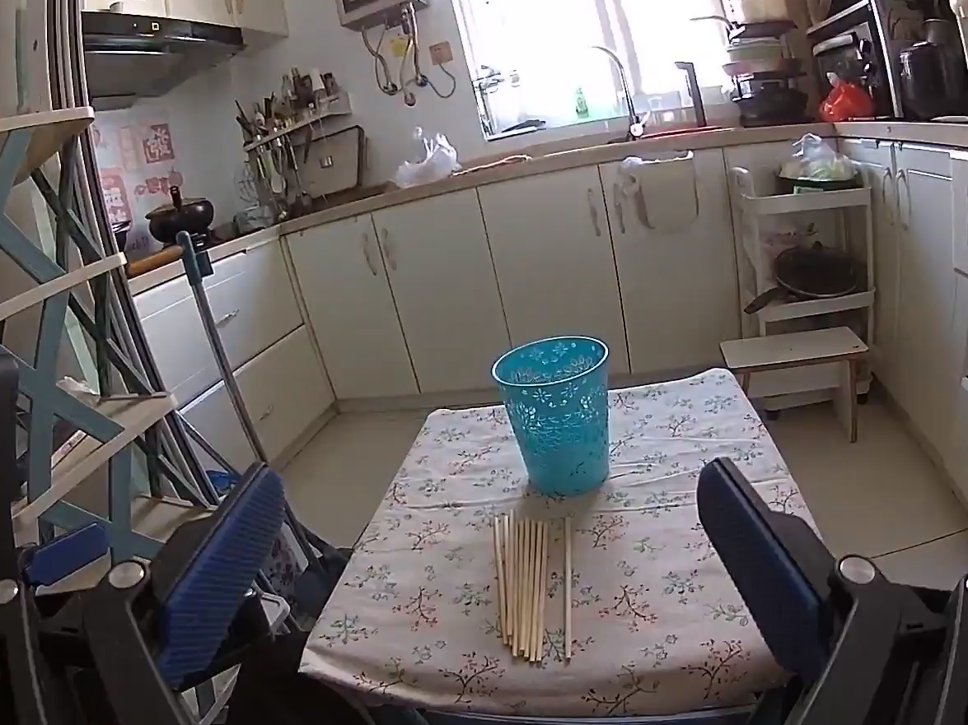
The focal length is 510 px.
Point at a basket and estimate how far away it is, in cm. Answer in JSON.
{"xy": [576, 434], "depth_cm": 54.9}
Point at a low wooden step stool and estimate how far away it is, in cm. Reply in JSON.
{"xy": [818, 345], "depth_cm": 107.9}
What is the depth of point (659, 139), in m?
1.310
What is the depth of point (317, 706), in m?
0.344
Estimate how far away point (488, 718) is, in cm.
33.5
